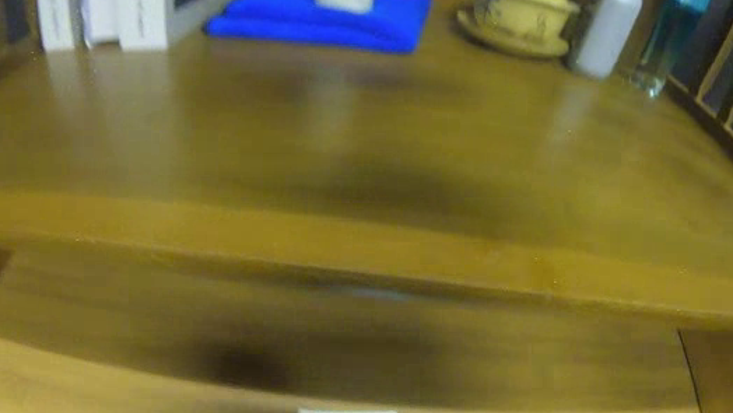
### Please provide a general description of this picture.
The picture is a somewhat blurred view of a wooden surface with several household items arranged along its far edge.

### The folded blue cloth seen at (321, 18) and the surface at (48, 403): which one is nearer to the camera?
The surface at (48, 403)

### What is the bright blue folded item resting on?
The bright blue folded item is resting on the wooden surface.

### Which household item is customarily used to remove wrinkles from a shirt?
A clothes iron.

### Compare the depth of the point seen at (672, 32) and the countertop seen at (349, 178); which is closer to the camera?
The countertop

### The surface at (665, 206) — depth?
7.4 in

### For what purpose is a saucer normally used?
A saucer is normally used to hold a cup and catch any spills.

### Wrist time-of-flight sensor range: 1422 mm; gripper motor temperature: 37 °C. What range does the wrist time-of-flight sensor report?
The wrist time-of-flight sensor reports a range of 1422 mm.

